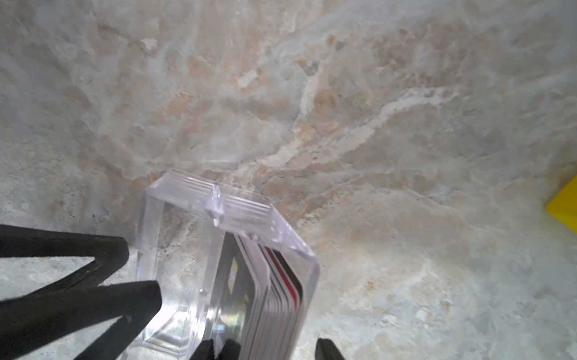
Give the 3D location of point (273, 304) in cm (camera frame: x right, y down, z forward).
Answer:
(-0.4, 3.1, 6.3)

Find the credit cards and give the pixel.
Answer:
[268,311]

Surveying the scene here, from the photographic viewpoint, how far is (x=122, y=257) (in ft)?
0.40

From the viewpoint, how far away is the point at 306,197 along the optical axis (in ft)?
0.44

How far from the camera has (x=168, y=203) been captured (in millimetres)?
137

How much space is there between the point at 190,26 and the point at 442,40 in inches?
4.72

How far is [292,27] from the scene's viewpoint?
13.1cm

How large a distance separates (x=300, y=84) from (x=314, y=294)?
10.4 centimetres

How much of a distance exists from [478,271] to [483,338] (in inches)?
1.38

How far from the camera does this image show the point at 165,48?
0.440ft

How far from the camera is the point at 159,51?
134mm

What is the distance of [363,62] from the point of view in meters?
0.13

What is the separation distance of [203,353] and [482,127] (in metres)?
0.15

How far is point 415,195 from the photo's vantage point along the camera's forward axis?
0.13 metres

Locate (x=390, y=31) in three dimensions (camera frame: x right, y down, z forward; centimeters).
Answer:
(4.5, -6.2, 12.9)
